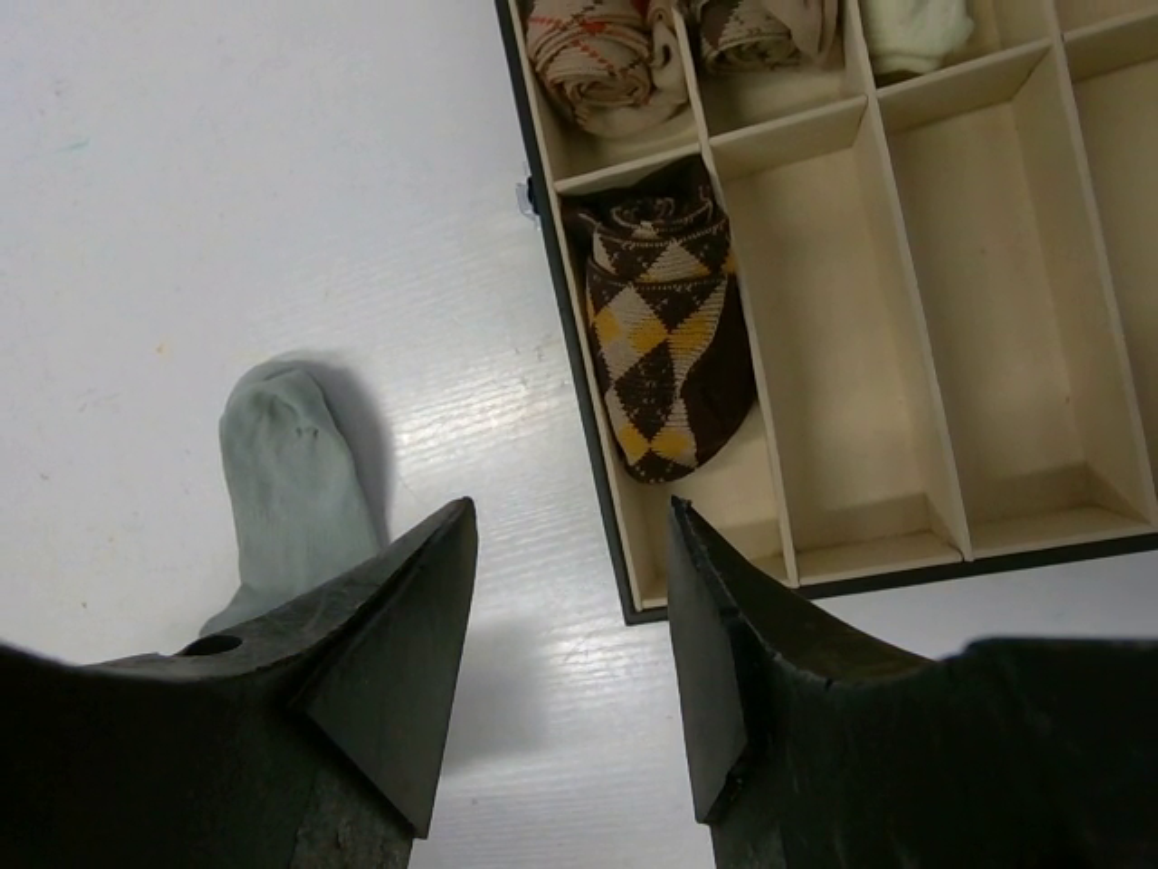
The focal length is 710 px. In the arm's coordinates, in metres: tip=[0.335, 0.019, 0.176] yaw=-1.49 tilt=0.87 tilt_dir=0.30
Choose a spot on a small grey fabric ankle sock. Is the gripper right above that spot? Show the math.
Small grey fabric ankle sock: at (303, 524)
Spot straight below the gripper: (667, 468)
Error right in the image ≈ -0.184 m
Error up in the image ≈ -0.034 m
Image right, in the arm's axes = (cos(yaw), sin(yaw)) = (cos(-1.49), sin(-1.49)) = (0.081, -0.997)
Image up, in the arm's axes = (-sin(yaw), cos(yaw)) = (0.997, 0.081)
Move = error right × image right + error up × image up = -0.184 × (0.081, -0.997) + (-0.034) × (0.997, 0.081) = (-0.049, 0.181) m
New position = tip + move = (0.335, 0.019) + (-0.049, 0.181) = (0.286, 0.200) m
Distance to move = √((-0.049)² + 0.181²) = 0.188 m
Lined up (within 0.02 m)? 0.188 ≥ 0.02, so no
